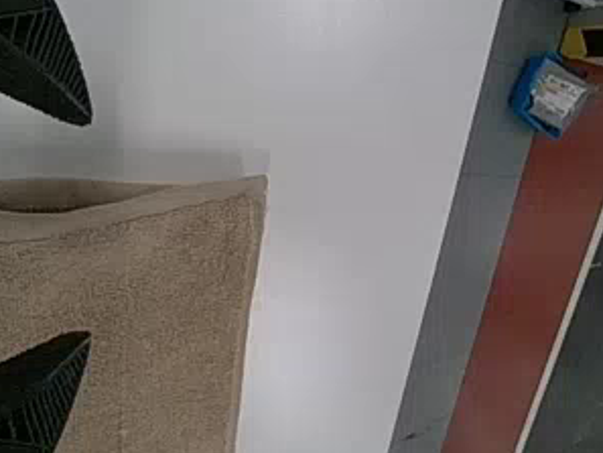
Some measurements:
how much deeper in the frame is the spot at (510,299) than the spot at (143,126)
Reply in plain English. The spot at (510,299) sits 2.020 m further back.
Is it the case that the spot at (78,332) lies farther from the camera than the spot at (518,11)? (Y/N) N
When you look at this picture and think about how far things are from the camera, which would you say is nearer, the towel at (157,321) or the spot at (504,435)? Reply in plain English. That would be the towel at (157,321).
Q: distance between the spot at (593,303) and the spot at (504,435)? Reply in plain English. ~0.986 m
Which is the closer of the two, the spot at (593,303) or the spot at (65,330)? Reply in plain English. The spot at (65,330) is closer.
